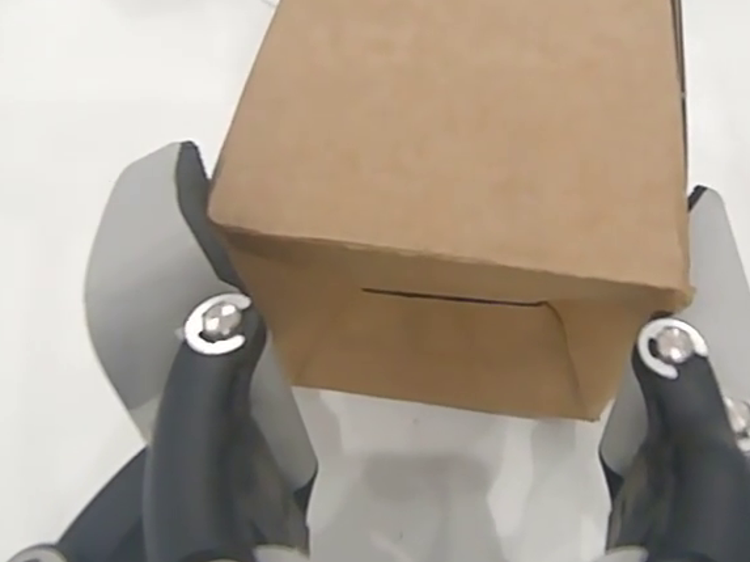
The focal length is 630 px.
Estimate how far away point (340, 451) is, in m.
0.156
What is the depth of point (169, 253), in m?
0.088
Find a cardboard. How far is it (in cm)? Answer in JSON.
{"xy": [452, 185], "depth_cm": 10.4}
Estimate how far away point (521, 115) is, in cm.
11.3
